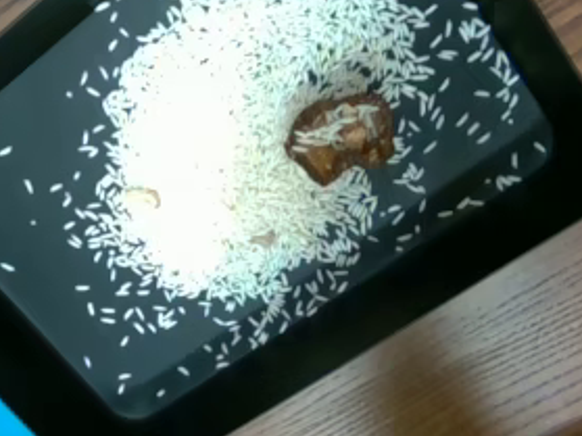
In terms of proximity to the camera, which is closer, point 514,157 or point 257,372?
point 514,157

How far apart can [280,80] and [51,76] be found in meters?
0.10

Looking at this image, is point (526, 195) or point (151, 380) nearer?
point (526, 195)

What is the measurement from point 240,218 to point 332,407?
110mm

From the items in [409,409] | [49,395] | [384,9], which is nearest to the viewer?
[384,9]

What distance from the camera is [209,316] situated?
0.32m

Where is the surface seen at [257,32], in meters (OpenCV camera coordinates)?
(-0.014, -0.076, 0.277)

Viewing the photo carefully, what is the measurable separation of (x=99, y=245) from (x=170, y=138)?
0.203 ft

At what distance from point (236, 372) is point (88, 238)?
95 mm

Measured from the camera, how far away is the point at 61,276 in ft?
1.03

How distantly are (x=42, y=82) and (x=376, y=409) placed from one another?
0.22 metres

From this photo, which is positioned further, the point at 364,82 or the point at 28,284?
the point at 28,284

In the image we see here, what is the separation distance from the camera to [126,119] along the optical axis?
0.29 m

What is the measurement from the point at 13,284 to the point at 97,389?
67 mm

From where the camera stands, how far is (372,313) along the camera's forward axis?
303 mm

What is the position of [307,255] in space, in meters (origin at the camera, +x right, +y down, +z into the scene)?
(0.007, 0.017, 0.310)

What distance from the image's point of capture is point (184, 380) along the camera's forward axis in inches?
13.14

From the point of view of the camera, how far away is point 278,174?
0.965 feet

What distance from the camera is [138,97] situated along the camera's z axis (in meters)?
0.29

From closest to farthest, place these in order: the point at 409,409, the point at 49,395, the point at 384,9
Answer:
the point at 384,9
the point at 49,395
the point at 409,409

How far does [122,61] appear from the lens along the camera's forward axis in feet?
0.92

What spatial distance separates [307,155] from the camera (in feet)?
0.90

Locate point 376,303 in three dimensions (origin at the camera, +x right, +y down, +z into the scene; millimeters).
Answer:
(38, 38, 307)
